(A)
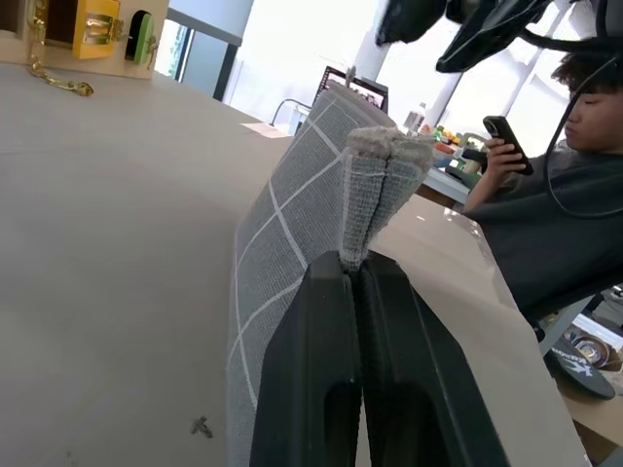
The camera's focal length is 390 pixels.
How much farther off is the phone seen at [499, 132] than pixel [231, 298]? 66.0cm
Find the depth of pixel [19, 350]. 12.4cm
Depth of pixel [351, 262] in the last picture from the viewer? 8.6cm
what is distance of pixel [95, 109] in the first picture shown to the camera 37.9cm
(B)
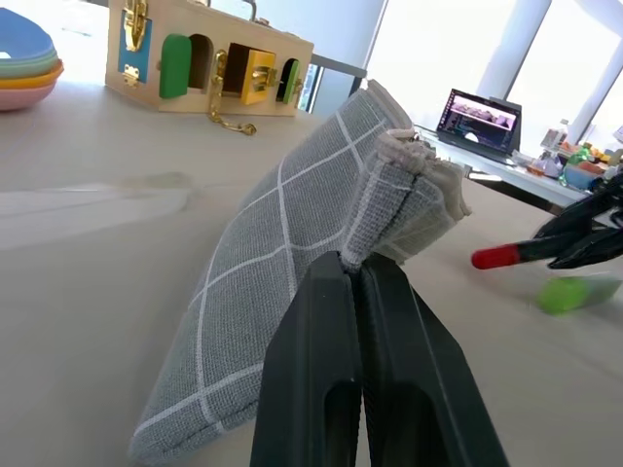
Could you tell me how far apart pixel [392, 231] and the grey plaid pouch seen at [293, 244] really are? 5.6cm
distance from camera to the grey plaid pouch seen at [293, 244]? 13.3cm
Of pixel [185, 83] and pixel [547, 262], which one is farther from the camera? pixel [185, 83]
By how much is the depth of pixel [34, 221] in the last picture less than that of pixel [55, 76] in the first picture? 24.2cm
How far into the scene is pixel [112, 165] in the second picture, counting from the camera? 27.5cm
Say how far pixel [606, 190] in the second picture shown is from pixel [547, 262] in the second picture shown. 9.7cm
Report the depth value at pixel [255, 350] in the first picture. 14.0cm
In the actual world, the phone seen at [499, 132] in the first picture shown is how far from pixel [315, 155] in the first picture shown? 82.4cm
